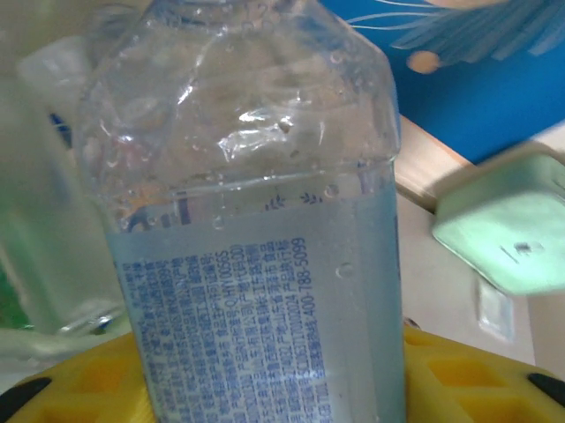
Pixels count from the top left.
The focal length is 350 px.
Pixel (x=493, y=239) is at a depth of 24.3 inches.
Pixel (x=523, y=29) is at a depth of 16.4 inches.
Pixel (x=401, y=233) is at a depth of 25.8 inches.
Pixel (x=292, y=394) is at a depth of 2.2 inches.
